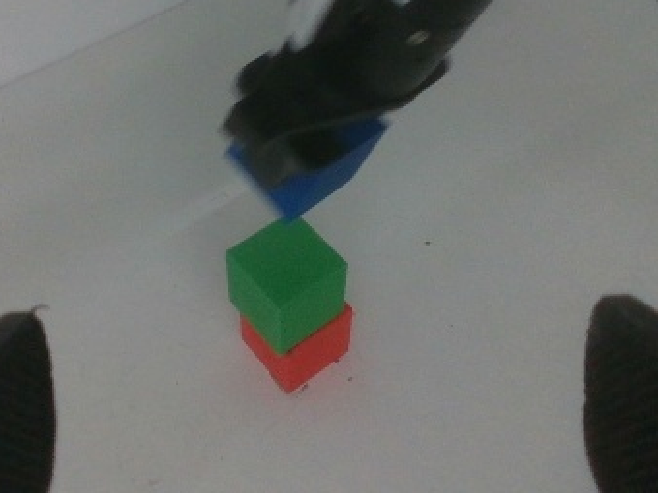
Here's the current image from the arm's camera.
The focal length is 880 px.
**From the jaws, how far left or right is the green cube at column 285, row 269 (metres)? Positive means right.**
-0.005

**How far must I push the gripper forward so the fingertips line up with the red cube at column 295, row 366 (metres)?**
0.350

**Tell me how much farther the gripper must advance to line up with the green cube at column 285, row 269. Measure in metres.**
0.334

